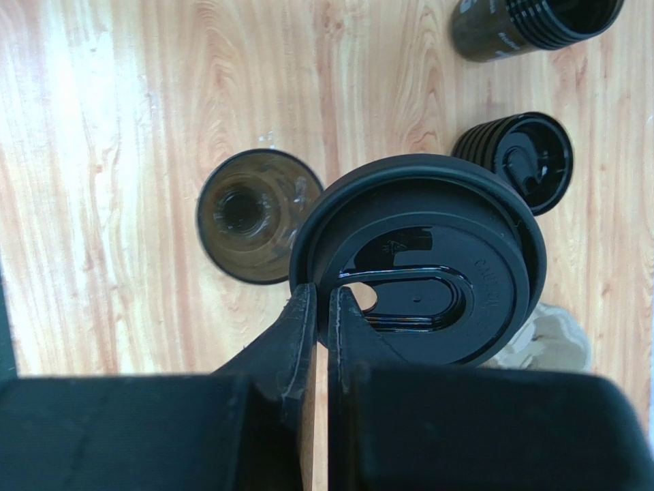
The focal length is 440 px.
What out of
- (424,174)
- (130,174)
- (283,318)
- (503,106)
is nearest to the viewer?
(283,318)

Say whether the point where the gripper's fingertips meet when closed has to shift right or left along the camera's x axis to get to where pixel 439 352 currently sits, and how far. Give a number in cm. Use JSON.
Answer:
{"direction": "right", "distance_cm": 4.2}

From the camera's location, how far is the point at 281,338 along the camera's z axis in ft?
0.312

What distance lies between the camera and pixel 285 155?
11.15 inches

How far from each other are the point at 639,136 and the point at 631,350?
27.1 cm

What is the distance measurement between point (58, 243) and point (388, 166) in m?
0.296

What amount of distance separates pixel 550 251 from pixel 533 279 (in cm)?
40.1

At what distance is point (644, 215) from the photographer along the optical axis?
55.0 cm

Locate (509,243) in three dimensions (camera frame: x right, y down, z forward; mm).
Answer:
(55, -1, 132)

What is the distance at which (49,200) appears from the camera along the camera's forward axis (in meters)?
0.323

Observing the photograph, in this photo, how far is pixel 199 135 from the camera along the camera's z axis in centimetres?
35.5

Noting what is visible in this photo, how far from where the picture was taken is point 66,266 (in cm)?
33.2

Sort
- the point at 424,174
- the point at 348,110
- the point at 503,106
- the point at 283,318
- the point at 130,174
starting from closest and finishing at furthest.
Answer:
the point at 283,318 < the point at 424,174 < the point at 130,174 < the point at 348,110 < the point at 503,106

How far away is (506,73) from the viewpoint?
45.4 centimetres

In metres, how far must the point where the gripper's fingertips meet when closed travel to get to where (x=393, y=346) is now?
0.031

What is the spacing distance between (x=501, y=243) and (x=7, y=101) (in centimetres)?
34.6

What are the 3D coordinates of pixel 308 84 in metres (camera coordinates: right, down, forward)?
(-0.016, -0.140, 0.383)

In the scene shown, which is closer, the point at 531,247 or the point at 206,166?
the point at 531,247

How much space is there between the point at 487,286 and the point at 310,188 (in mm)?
183

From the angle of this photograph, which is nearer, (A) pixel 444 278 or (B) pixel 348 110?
(A) pixel 444 278

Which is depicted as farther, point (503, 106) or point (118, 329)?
point (503, 106)

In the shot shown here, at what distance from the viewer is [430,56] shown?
422mm

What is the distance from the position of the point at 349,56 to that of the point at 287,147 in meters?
0.101

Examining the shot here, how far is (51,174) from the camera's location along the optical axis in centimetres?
32.2

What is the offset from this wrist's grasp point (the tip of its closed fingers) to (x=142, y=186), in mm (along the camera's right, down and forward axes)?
(-143, -63, 195)

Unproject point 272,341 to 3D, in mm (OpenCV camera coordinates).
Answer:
(-12, 20, 94)

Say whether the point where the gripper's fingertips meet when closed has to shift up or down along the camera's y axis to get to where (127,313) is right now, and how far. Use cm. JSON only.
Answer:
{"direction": "down", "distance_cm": 3.8}
